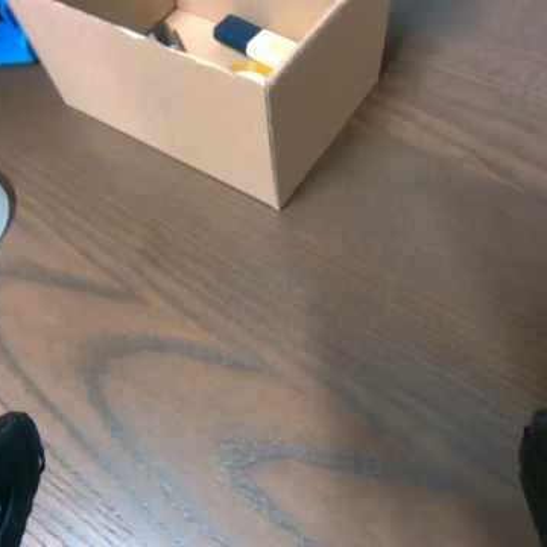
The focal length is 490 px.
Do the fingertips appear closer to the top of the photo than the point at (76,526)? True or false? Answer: true
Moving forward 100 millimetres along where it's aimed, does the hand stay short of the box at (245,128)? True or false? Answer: true
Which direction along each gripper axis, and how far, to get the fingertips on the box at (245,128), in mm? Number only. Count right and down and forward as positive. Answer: [-18, -32, 194]
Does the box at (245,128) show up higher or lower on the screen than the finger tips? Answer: higher
